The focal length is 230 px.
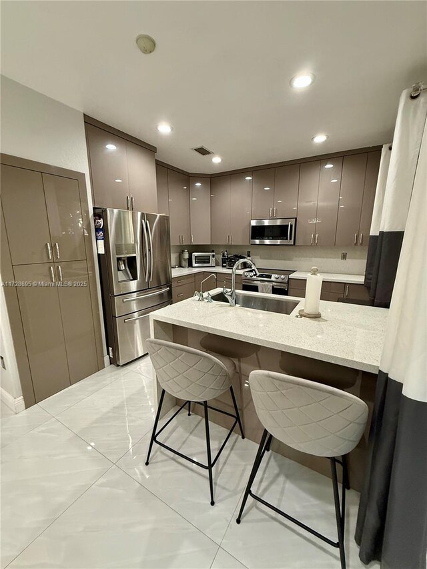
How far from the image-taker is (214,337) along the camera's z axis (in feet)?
5.43

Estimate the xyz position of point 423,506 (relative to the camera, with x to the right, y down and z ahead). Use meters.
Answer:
(0.72, 0.76, 0.79)

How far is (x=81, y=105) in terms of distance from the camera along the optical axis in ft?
6.66

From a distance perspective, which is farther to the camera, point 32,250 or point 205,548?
point 32,250

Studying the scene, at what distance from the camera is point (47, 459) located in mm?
1567

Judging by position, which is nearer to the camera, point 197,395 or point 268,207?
point 197,395

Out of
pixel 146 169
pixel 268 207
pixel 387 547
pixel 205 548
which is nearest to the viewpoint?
pixel 387 547

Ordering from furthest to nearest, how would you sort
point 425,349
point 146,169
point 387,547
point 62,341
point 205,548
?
point 146,169 > point 62,341 > point 205,548 > point 387,547 > point 425,349

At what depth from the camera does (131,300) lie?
2619 mm

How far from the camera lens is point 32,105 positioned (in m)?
1.85

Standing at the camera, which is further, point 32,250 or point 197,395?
point 32,250

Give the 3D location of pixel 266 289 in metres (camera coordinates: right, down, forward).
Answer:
(0.82, 0.08, 3.52)

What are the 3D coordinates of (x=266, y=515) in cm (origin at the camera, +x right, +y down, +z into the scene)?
(29, 125, 124)

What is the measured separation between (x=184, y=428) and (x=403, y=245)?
1852 millimetres

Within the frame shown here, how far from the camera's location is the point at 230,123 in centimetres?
231

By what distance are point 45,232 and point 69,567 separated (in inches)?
84.3

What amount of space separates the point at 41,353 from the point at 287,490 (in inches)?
86.0

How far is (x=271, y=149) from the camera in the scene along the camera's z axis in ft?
9.81

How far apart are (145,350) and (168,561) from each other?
2015mm

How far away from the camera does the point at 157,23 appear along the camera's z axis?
4.13 ft

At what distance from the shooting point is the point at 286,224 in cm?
351

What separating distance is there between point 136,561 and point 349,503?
115 centimetres

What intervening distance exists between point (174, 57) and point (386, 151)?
240 centimetres
